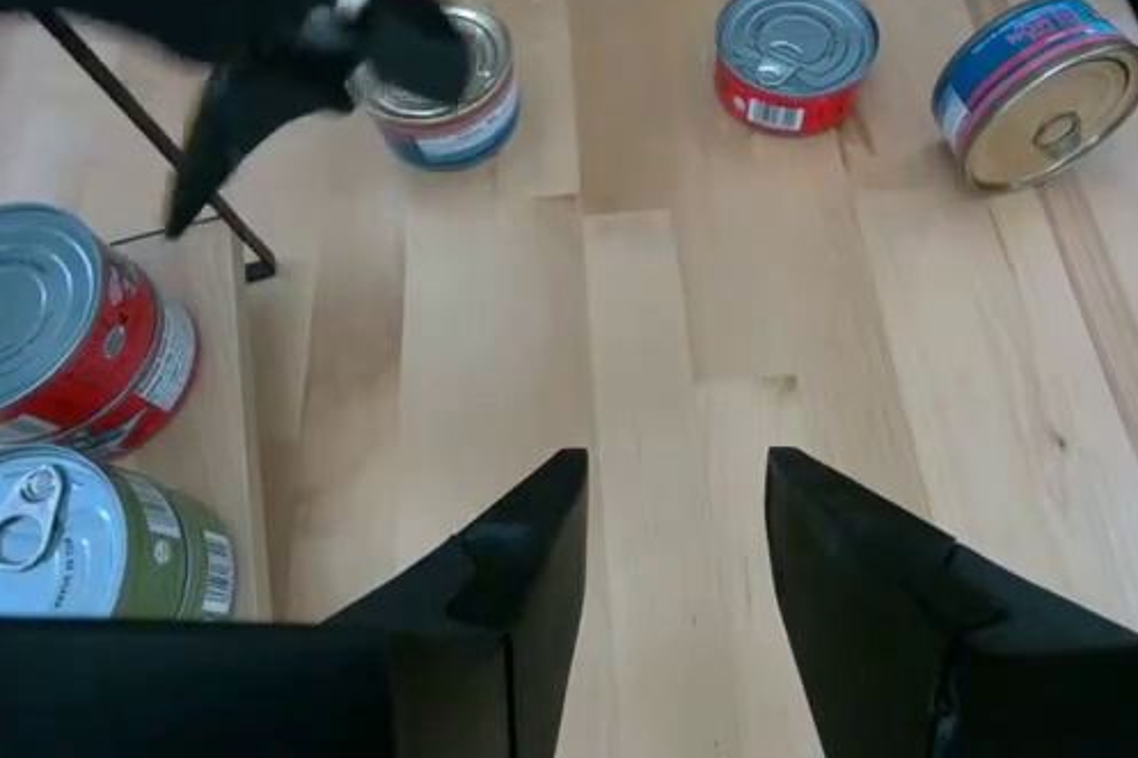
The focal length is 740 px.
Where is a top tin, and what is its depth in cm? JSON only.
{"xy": [795, 26], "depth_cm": 39.4}
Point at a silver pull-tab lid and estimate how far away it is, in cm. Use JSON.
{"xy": [26, 514], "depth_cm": 23.0}
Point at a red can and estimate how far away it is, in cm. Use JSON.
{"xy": [37, 346], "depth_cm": 25.5}
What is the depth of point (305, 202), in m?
0.40
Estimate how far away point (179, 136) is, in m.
0.42
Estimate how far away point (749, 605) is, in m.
0.31
